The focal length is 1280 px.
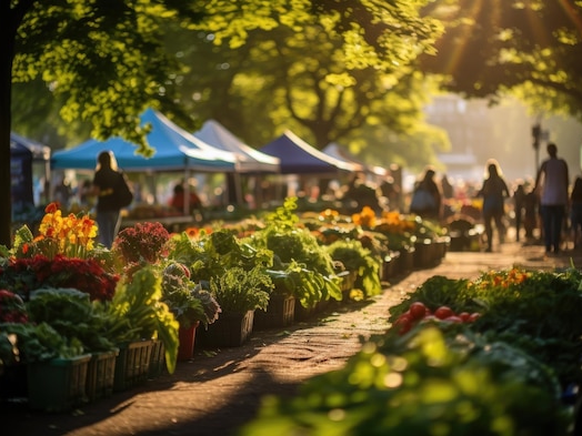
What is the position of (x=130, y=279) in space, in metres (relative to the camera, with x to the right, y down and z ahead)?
(-1.46, 0.55, 11.64)

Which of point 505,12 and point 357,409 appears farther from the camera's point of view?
point 505,12

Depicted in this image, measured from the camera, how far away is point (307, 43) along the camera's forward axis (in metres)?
49.4

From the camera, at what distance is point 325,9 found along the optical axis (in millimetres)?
16659

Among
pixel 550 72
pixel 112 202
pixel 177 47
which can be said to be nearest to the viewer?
pixel 112 202

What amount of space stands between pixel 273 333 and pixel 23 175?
1560 cm

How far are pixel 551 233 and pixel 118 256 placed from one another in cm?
1697

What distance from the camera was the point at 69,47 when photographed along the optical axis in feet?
61.5

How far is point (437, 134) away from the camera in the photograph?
76.0 metres

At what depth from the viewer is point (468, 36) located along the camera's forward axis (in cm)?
3318

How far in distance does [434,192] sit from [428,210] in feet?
1.90

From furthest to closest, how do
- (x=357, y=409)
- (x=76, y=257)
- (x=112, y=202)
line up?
(x=112, y=202) → (x=76, y=257) → (x=357, y=409)

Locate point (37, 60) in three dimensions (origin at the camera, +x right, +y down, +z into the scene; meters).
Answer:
(-3.74, -2.33, 18.92)

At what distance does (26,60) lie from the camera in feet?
61.9

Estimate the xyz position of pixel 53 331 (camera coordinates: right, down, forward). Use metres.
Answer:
(-1.63, 0.78, 8.80)

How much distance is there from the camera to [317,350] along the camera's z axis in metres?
12.0

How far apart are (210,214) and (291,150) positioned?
25.6 ft

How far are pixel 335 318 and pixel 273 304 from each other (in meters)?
1.27

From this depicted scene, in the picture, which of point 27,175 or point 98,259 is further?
point 27,175

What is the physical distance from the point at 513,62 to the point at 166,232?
2323 cm

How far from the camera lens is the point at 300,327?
46.1 ft

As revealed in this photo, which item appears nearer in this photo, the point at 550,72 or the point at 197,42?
the point at 550,72

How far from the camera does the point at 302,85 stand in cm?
5388
